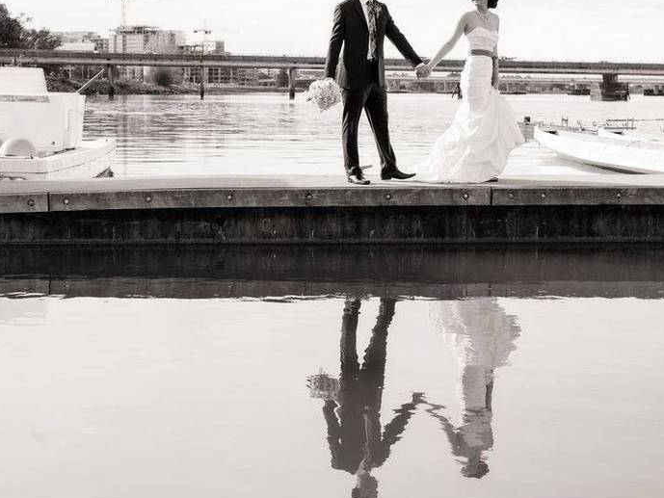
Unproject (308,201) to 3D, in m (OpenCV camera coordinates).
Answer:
(-0.21, -0.44, 11.27)

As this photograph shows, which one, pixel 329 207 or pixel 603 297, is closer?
pixel 603 297

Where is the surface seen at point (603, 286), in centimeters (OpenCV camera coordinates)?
(209, 29, 935)

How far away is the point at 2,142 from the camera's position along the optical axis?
15421 mm

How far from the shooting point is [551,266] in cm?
1042

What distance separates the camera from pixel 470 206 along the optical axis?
11648 mm

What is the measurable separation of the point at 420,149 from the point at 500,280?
1047 inches

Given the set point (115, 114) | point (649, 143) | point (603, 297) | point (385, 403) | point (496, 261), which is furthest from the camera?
point (115, 114)

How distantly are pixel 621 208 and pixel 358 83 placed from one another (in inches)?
115

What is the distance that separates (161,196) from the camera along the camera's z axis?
11.2 metres

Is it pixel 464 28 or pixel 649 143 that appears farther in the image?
pixel 649 143

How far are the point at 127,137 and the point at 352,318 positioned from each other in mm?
35357

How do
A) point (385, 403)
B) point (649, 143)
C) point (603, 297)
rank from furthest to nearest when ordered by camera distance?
point (649, 143) > point (603, 297) > point (385, 403)

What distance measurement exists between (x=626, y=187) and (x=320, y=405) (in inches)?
259

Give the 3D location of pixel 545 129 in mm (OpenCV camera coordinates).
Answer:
(5741, -3206, 32530)

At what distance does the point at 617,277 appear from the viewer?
9811 millimetres

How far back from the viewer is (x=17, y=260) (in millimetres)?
10673

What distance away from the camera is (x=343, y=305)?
8.50m

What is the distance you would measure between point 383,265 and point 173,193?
2112 mm

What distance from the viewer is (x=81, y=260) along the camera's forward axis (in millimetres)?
10711

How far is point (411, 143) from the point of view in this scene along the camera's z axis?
1607 inches

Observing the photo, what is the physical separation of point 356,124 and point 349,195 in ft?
2.50

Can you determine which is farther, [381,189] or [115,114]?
[115,114]
